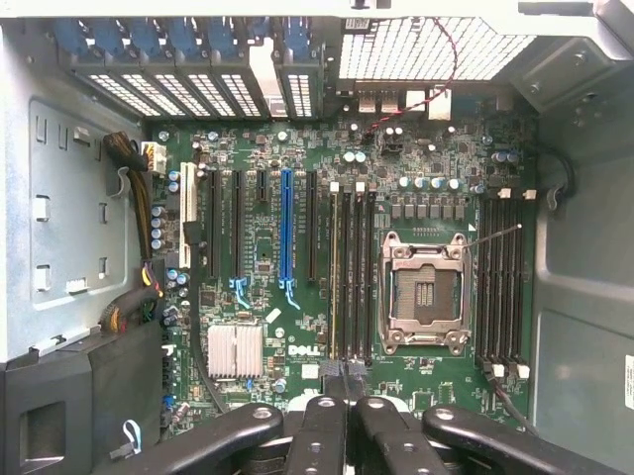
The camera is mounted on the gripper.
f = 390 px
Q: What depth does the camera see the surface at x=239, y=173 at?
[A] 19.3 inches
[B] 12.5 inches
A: [B] 12.5 inches
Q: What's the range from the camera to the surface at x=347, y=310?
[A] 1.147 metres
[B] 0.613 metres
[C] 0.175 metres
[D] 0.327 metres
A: [D] 0.327 metres
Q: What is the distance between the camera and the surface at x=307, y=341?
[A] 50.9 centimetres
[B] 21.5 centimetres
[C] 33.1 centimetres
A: [C] 33.1 centimetres
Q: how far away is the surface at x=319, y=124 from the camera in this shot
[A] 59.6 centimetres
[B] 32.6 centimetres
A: [B] 32.6 centimetres
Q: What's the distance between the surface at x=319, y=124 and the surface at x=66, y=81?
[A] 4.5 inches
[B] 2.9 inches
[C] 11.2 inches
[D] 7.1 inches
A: [D] 7.1 inches
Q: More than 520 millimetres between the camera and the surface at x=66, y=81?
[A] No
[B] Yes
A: [A] No
